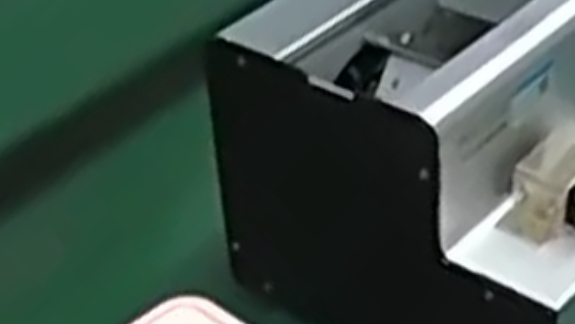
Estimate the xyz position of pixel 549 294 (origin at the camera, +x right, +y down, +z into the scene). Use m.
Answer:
(0.102, 0.052, 0.521)

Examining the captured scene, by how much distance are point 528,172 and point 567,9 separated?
0.074 m

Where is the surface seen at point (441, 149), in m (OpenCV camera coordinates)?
(0.060, -0.005, 0.521)

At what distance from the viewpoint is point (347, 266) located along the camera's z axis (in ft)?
1.920

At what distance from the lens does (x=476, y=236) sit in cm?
54.6

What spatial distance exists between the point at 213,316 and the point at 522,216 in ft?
0.458

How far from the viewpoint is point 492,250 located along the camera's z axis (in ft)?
1.778

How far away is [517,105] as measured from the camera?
0.557 meters

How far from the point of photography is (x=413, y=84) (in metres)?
0.580

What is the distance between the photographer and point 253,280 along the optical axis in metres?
0.641

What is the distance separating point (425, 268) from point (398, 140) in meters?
0.060

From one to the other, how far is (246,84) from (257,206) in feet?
0.212

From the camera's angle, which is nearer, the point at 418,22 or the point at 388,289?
the point at 388,289

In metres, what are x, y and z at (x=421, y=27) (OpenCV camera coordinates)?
(0.064, -0.064, 0.633)

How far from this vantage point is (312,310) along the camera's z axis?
620 millimetres

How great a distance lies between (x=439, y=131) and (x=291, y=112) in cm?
7.4

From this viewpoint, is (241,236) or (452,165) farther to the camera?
(241,236)

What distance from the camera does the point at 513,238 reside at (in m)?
0.548

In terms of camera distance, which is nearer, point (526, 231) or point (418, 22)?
point (526, 231)

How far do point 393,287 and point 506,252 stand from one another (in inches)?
2.20

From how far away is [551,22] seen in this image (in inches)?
22.12
